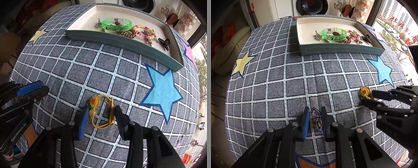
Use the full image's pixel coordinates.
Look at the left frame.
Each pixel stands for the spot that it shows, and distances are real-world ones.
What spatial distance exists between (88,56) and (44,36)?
0.229 meters

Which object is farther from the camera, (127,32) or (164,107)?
(127,32)

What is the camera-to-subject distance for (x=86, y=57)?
0.494 feet

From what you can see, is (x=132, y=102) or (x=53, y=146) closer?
(x=53, y=146)

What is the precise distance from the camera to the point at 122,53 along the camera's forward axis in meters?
0.150

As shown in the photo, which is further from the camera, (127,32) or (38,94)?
(127,32)

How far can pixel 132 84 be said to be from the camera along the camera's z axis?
0.135 m

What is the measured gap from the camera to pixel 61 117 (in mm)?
127

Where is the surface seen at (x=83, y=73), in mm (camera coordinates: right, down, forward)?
(-34, -27, 144)

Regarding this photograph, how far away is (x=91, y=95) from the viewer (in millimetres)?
134

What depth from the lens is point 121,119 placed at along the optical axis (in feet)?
0.271

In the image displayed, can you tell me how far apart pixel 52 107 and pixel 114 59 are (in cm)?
15.3

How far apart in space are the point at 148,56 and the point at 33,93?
226 mm

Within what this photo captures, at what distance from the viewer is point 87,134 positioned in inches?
4.67

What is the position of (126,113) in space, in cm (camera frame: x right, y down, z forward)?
(4.2, 4.3, 12.5)

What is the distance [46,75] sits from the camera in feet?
0.485

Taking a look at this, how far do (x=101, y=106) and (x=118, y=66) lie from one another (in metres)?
0.080
